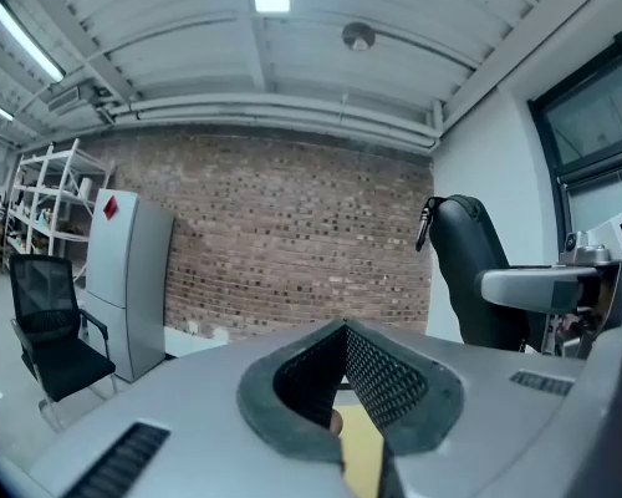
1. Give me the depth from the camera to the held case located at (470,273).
4.9 inches
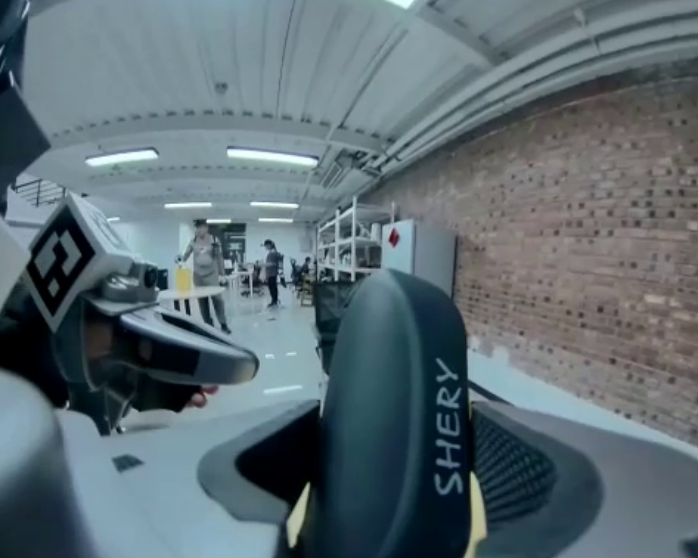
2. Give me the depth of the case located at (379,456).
2.7 inches
